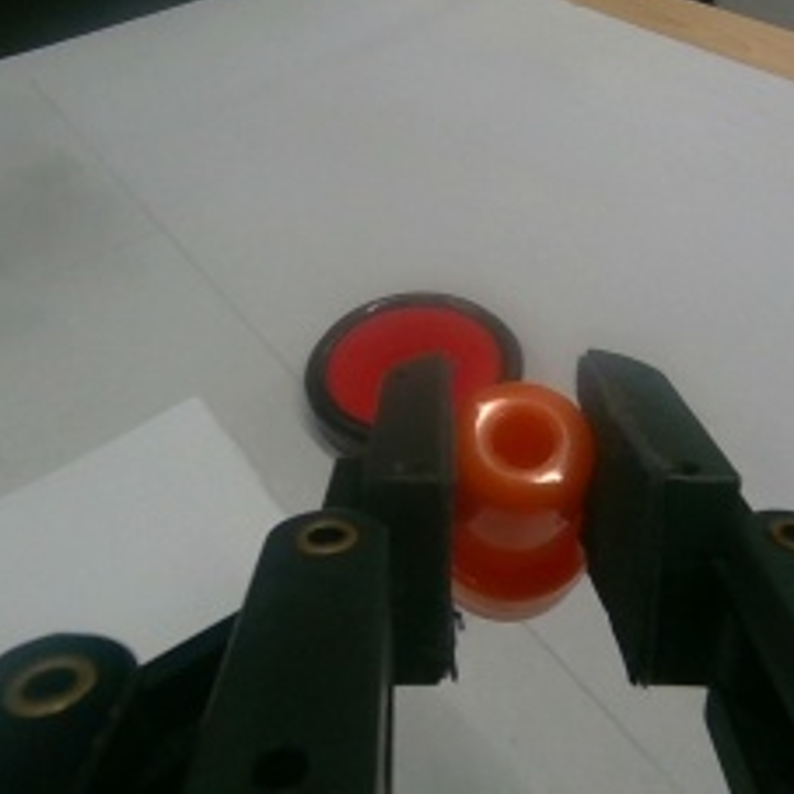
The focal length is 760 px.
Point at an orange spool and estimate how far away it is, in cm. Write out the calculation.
Location: (526, 445)
Edges: (517, 618), (528, 388)
Span in pixels = √((528 - 517)² + (618 - 388)²) = 230 px
Actual span ≈ 3.0 cm
Depth = focal length × actual span / span in pixels = 760 × 3.0 / 230 = 9.9 cm
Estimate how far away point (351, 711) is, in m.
0.051
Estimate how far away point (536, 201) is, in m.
0.324
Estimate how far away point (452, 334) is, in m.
0.251
